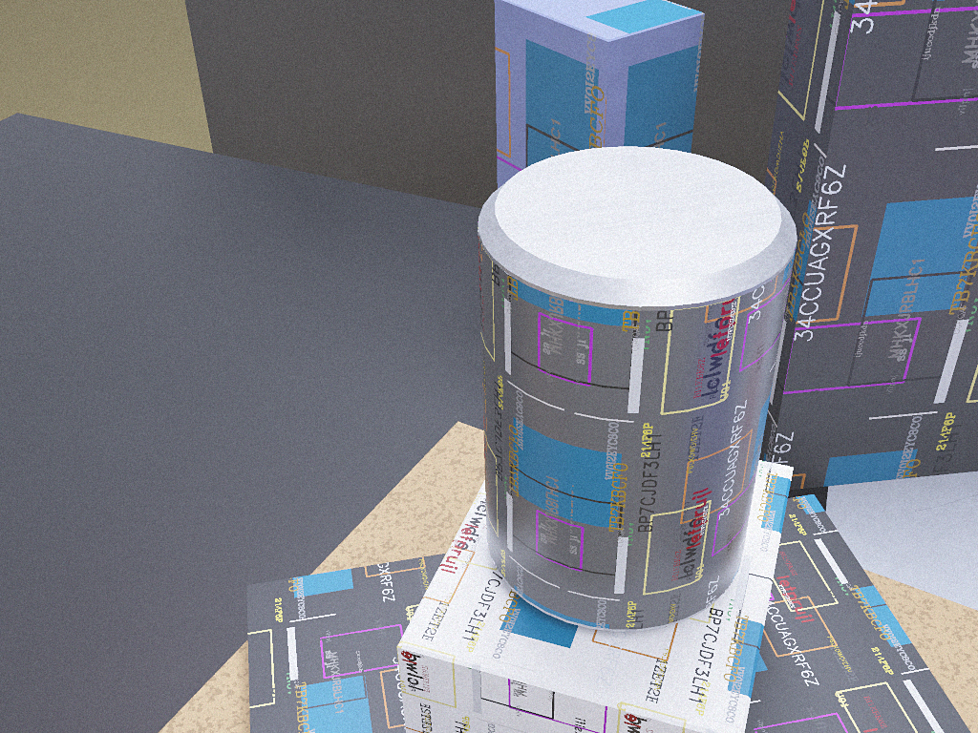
Operator: which one closer to camera, the spot at x=822, y=314 or the can at x=627, y=378?
Robot: the can at x=627, y=378
Operator: which one closer to camera, the spot at x=305, y=561 or the spot at x=660, y=272?
Robot: the spot at x=660, y=272
Operator: which one closer to camera, the spot at x=699, y=184 or the spot at x=792, y=299?
Robot: the spot at x=699, y=184
Operator: How far off is the spot at x=873, y=356 from whoever took this picture?
Robot: 49.3 centimetres
